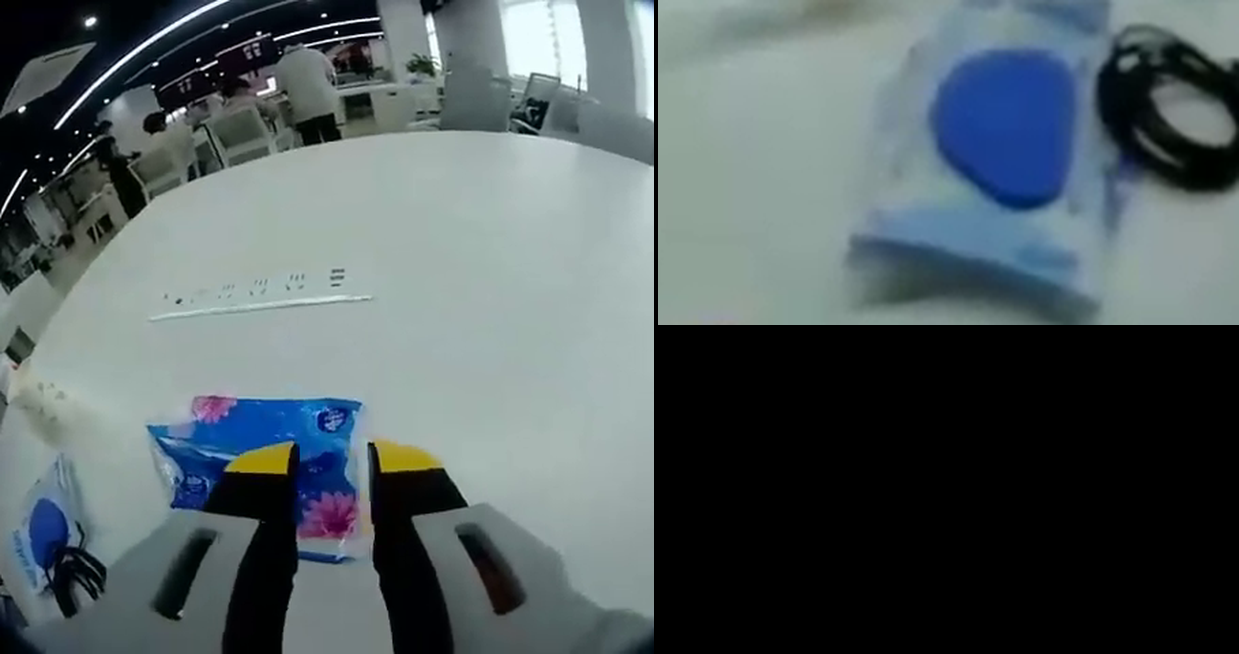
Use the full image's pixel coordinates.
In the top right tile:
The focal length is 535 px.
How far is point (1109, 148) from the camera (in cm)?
27.5
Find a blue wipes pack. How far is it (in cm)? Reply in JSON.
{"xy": [999, 136], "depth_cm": 26.2}
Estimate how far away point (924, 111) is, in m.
0.266
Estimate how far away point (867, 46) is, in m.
0.317
